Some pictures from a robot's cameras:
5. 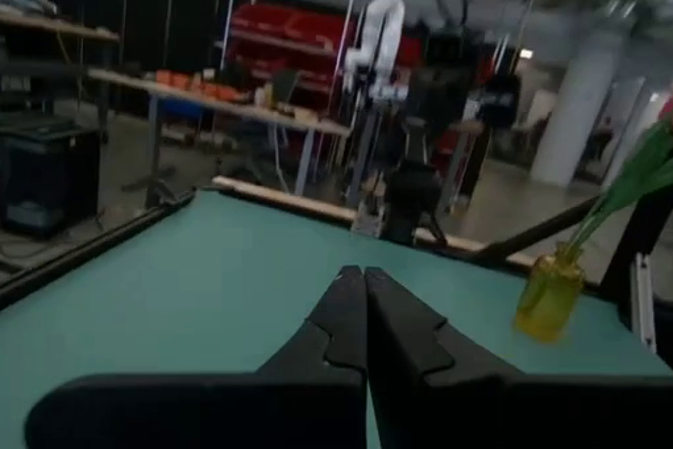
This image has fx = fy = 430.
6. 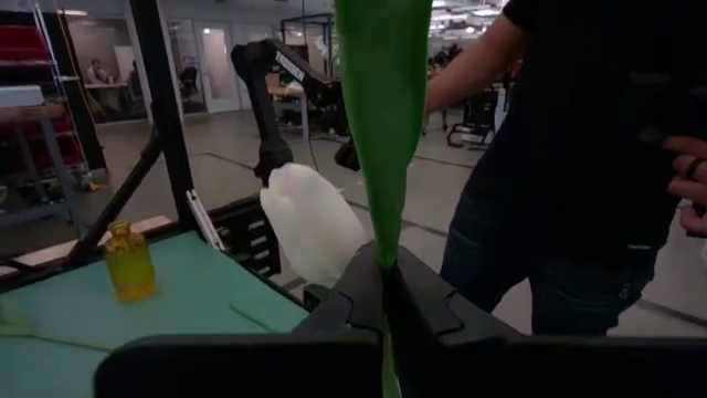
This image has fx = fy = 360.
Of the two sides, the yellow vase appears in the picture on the left.
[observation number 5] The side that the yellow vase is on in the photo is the right.
